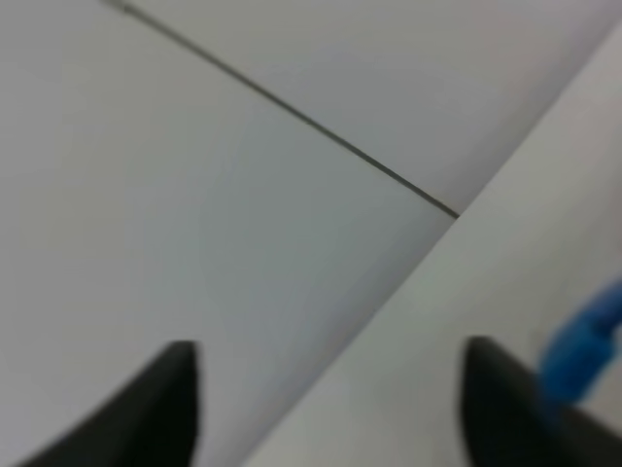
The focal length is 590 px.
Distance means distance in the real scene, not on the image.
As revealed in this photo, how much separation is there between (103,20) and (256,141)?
0.112 meters

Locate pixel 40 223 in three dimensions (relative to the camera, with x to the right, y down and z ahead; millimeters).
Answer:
(-127, -3, 281)

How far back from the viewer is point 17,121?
0.302 meters

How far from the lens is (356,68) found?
0.920ft

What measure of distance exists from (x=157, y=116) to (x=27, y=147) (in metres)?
0.066

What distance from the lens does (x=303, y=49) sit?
0.291 metres

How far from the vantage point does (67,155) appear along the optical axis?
29.2 cm

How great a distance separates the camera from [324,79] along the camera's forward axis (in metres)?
0.283

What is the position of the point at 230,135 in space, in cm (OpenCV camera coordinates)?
(-3.8, -4.6, 28.6)

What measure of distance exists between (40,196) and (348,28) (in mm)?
168

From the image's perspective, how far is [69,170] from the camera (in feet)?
0.948

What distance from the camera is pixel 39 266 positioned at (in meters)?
0.274

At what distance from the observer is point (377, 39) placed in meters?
0.281

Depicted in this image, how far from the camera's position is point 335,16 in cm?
29.1

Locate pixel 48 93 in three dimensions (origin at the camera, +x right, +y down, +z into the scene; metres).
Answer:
(-0.134, -0.070, 0.306)

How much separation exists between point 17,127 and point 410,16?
0.660ft

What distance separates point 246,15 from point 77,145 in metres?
0.107
